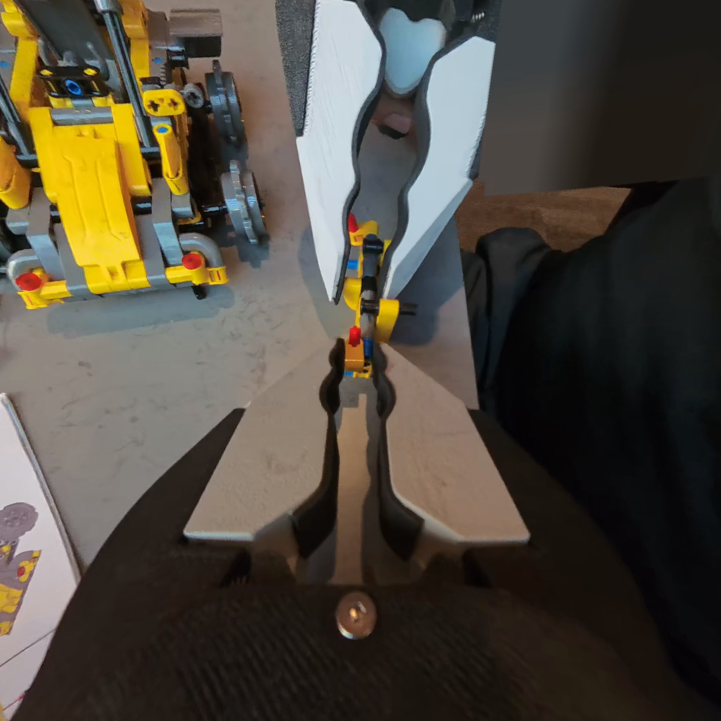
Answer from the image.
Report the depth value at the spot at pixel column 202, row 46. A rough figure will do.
8 inches.
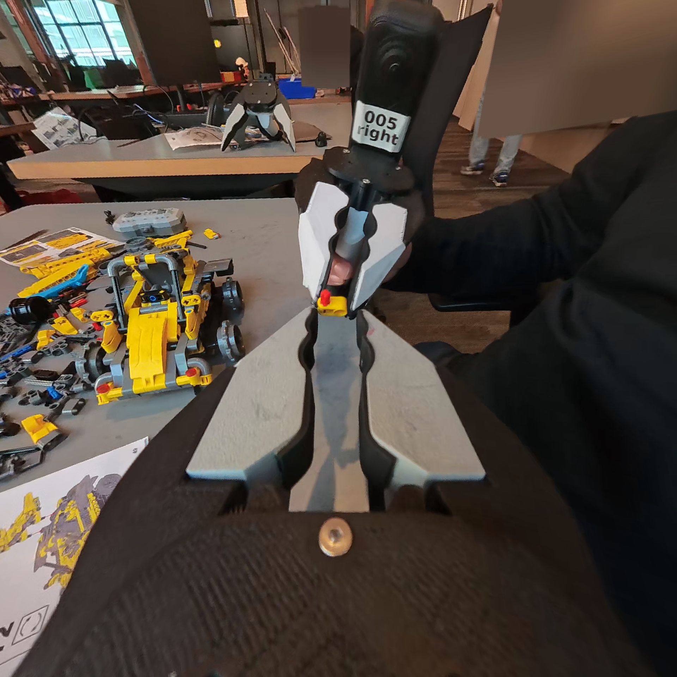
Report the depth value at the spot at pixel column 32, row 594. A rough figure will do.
6 inches.
